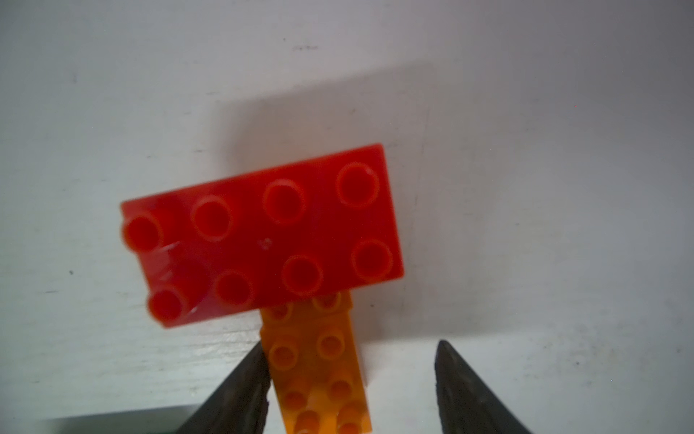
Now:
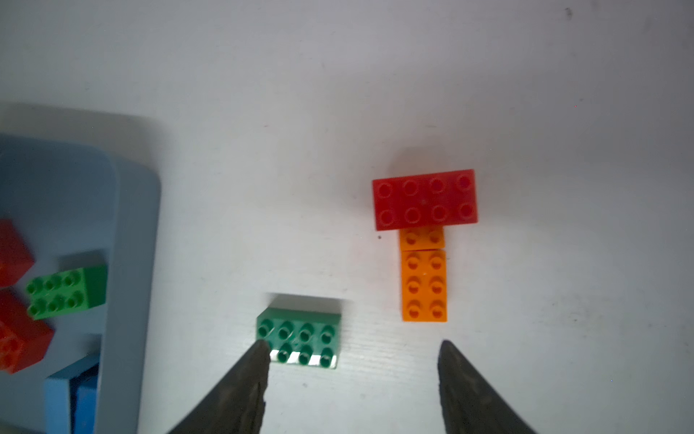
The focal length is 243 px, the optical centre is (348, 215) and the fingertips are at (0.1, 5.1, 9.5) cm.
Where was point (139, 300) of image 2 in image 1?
out of view
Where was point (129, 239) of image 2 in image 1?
out of view
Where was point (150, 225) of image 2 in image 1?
out of view
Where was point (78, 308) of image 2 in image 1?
out of view
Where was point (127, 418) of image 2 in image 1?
out of view
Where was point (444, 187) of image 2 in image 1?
[305, 204]
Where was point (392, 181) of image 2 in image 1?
[159, 207]
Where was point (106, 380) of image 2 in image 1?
out of view
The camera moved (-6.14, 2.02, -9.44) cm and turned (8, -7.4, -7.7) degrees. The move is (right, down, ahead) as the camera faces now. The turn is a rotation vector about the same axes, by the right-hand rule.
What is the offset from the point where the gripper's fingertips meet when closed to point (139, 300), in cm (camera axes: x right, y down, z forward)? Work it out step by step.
Match in image 1: out of view, so can't triangulate
Estimated depth ≈ 20.4 cm
Right of the camera ≈ -17.6 cm
Down from the camera ≈ 6.7 cm
From the fingertips = (right, down, depth) - fingertips = (-17.6, 6.7, 20.4) - (0.1, 5.1, 9.5) = (-17.7, 1.6, 10.9) cm
Is that point where the fingertips would close? no
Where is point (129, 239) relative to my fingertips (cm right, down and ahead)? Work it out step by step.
Match in image 1: out of view, so can't triangulate
Estimated depth ≈ 19.0 cm
Right of the camera = (x - centre x) × depth / focal length = (129 - 348) × 19.0 / 243 = -17.1 cm
Down from the camera = (y - centre y) × depth / focal length = (239 - 215) × 19.0 / 243 = 1.9 cm
From the fingertips = (right, down, depth) - fingertips = (-17.1, 1.9, 19.0) - (0.1, 5.1, 9.5) = (-17.2, -3.2, 9.5) cm
Is that point where the fingertips would close? no
